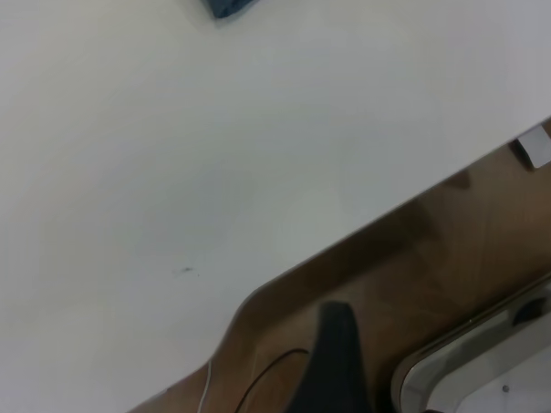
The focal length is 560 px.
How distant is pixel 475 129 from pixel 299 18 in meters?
0.199

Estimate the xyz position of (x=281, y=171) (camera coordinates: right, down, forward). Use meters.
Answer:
(0.005, -0.032, 0.515)

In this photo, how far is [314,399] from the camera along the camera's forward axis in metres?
0.087

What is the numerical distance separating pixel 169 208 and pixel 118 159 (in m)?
0.068

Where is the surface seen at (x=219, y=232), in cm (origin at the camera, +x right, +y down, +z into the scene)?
(-5.1, 2.3, 50.3)

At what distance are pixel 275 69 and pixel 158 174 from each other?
0.150m

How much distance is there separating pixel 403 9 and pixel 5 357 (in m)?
0.482

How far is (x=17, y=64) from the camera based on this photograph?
1.783 feet

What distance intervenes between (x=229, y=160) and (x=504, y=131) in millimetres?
253

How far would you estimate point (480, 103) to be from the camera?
1.713 ft

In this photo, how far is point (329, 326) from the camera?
4.51 inches

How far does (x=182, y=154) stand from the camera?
521mm

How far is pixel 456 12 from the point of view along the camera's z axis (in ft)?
1.793

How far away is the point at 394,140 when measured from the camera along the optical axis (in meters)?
0.517

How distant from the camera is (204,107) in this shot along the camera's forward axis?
531mm

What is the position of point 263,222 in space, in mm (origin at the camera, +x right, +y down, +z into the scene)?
(-11, 15, 503)

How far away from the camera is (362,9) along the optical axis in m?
0.551

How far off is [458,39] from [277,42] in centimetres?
17.2
